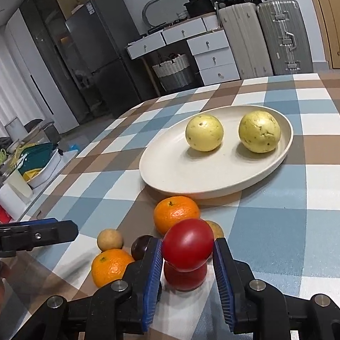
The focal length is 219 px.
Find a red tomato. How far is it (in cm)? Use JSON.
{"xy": [187, 244], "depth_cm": 11.1}
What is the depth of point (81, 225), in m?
0.275
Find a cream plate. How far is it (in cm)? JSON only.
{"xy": [176, 172], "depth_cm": 27.6}
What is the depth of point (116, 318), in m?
0.061
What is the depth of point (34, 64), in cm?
244.1
